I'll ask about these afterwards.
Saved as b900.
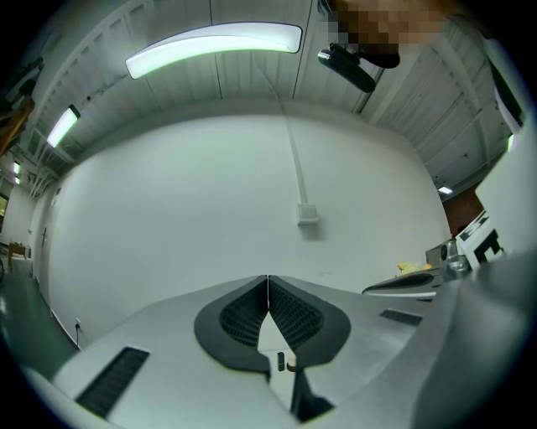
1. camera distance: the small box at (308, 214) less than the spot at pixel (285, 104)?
Yes.
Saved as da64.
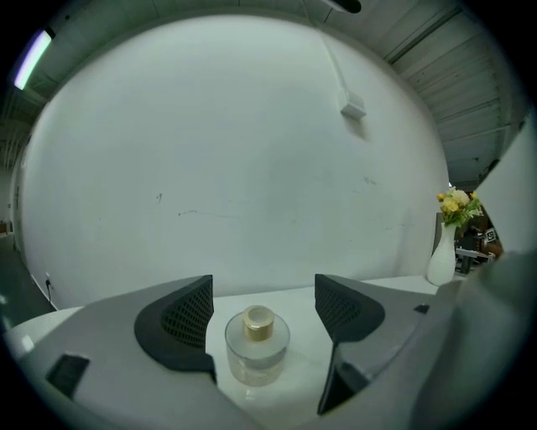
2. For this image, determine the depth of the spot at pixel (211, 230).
25.8cm or so.
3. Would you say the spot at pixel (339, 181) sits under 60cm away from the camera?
Yes.
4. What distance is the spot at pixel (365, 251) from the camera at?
33.6cm from the camera.
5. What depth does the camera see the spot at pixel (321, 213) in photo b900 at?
That's 59.2cm.
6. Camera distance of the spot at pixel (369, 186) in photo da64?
33.4cm, roughly.
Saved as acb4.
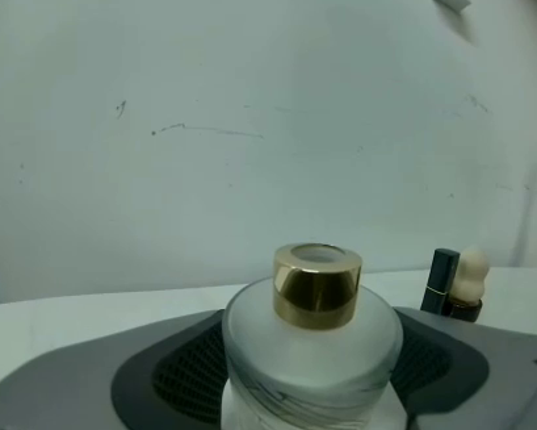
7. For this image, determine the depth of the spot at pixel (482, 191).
Close to 23.7cm.
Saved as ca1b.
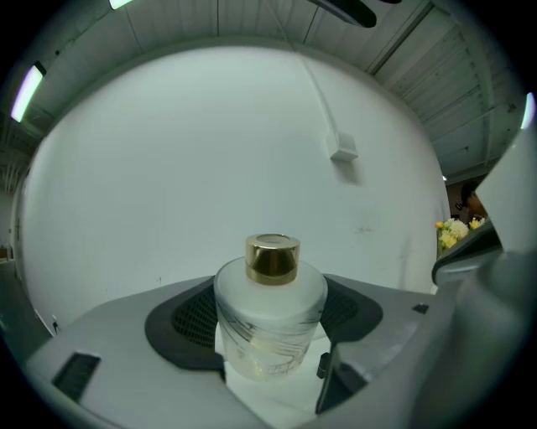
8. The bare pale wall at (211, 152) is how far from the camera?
29.2cm.
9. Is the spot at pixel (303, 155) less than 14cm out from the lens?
No.
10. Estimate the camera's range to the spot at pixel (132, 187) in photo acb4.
Its depth is about 23.7cm.
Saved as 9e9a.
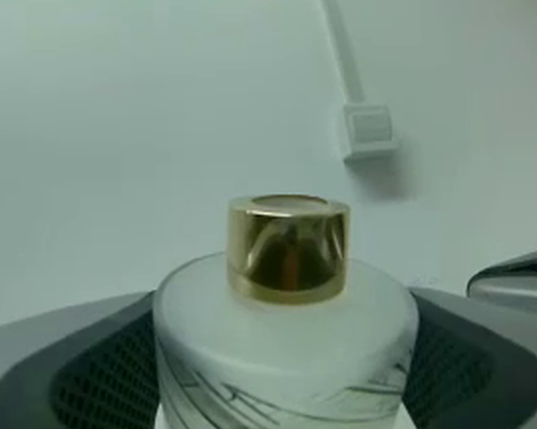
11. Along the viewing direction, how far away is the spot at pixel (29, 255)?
Its depth is about 40.6cm.
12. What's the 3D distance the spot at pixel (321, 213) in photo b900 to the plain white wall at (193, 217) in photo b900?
That's roughly 61.2cm.
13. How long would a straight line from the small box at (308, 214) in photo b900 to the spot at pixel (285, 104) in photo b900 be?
It comes to 111.5cm.
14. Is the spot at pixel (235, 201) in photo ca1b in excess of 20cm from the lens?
Yes.
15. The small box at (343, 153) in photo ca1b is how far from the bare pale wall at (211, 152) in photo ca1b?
They're about 37.3cm apart.
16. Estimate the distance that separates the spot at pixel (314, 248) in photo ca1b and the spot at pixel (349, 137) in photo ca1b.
Around 36.3cm.
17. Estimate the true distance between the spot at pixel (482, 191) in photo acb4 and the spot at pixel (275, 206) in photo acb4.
Roughly 38.7cm in a straight line.
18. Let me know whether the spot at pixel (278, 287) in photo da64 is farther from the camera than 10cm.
Yes.
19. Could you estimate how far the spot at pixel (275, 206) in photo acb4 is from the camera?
24.0cm, roughly.
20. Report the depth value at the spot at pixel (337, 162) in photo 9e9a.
47.7cm, roughly.
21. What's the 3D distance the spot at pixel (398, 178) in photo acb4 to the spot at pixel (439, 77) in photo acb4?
My estimate is 20.2cm.
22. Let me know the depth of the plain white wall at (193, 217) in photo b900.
Roughly 53.8cm.
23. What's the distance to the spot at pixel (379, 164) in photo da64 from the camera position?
The camera is 34.5cm from the spot at pixel (379, 164) in photo da64.
